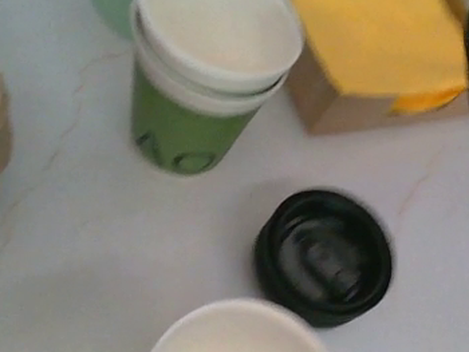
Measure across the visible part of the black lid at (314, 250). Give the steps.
Real size ≈ 8.7 cm
Edges: (268, 222), (383, 294)
Size in the image = sqrt((383 - 268)^2 + (294 - 222)^2) = 136 px
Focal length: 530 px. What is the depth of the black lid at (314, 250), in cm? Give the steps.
Depth = focal length * real size / size in the image = 530 * 8.7 / 136 = 33.9 cm
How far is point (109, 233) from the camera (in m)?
0.333
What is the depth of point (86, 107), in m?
0.361
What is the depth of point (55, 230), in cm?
32.0
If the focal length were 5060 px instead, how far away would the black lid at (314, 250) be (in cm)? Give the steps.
Depth = focal length * real size / size in the image = 5060 * 8.7 / 136 = 323.7 cm
